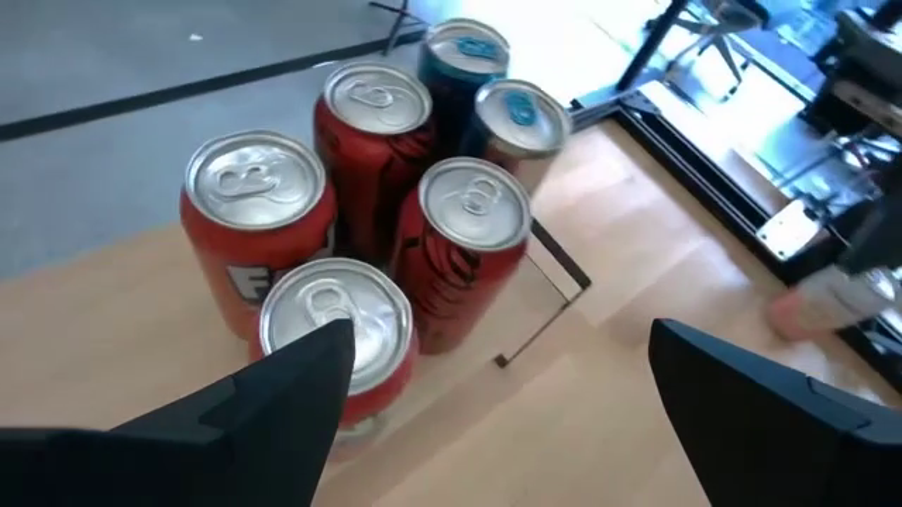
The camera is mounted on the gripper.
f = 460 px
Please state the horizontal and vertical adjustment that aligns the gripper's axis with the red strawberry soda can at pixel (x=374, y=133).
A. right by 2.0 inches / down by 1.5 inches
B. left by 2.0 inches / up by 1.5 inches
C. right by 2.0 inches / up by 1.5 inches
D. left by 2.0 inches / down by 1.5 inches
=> B. left by 2.0 inches / up by 1.5 inches
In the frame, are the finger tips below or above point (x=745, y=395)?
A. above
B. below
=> A. above
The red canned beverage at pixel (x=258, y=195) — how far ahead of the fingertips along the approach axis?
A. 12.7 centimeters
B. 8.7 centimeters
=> B. 8.7 centimeters
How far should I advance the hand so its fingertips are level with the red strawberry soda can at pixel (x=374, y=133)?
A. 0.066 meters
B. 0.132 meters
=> B. 0.132 meters
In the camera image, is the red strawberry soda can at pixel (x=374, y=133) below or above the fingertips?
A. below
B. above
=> B. above
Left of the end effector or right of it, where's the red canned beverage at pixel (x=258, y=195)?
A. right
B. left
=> B. left
